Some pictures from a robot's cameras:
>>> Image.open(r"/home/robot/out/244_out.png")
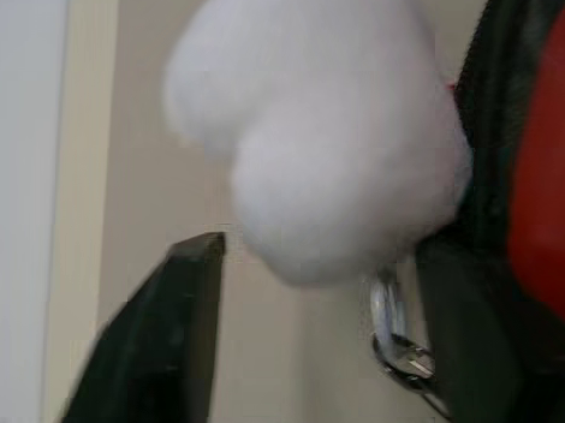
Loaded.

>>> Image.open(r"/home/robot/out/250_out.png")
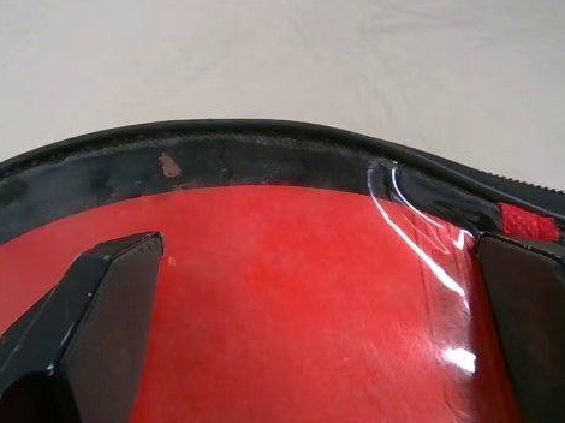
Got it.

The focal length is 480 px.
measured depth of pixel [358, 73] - 20.0 centimeters
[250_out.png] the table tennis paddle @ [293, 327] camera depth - 10.2 centimeters
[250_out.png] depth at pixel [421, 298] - 10.2 centimeters
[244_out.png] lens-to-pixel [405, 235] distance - 8.8 centimeters
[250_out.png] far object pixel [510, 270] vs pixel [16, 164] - pixel [16, 164]
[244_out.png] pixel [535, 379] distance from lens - 7.3 centimeters
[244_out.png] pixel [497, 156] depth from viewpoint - 9.2 centimeters
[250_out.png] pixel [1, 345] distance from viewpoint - 6.2 centimeters
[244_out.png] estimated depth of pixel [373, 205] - 8.1 centimeters
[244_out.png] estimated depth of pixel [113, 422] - 6.6 centimeters
